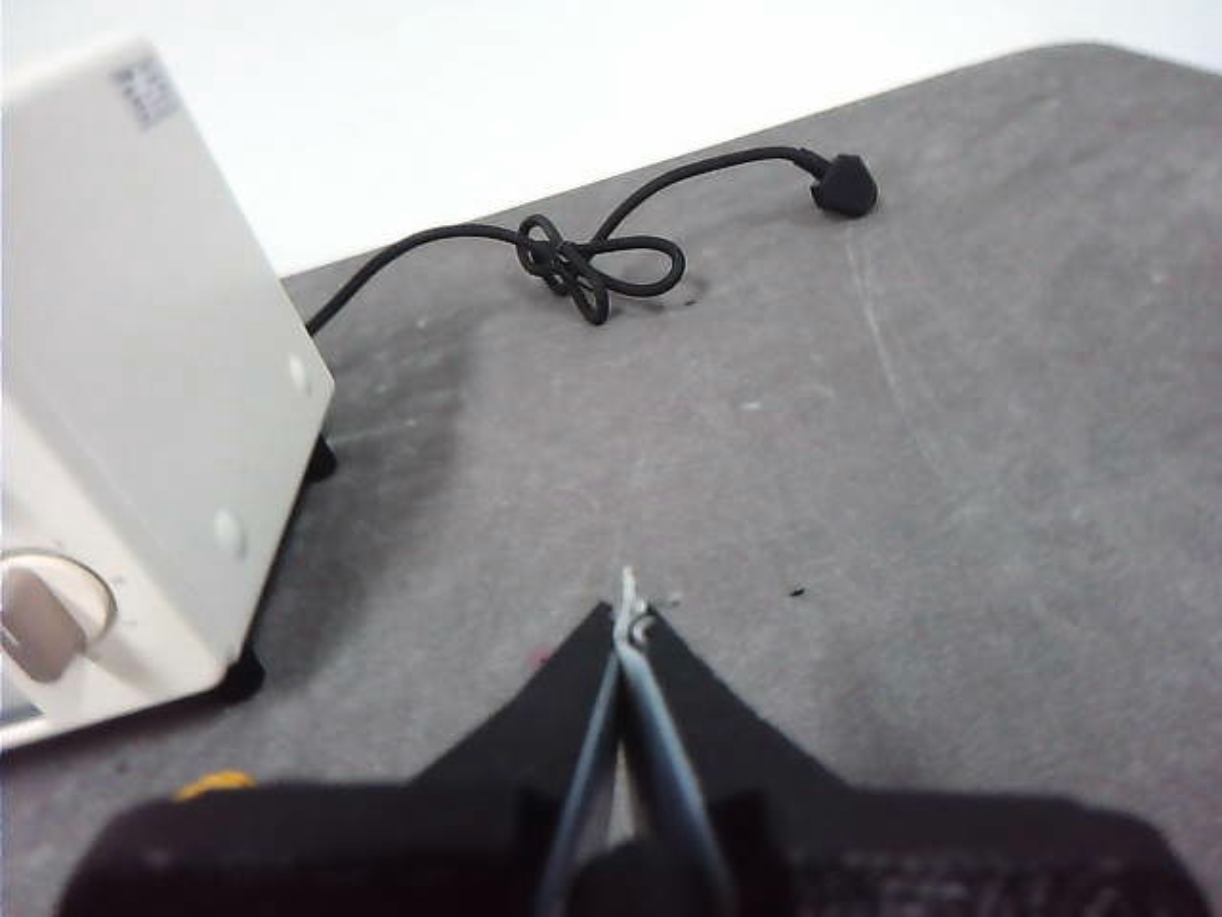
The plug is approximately 3.7 cm in width.
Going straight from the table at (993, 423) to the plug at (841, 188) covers 23.1 cm.
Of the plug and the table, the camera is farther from the plug.
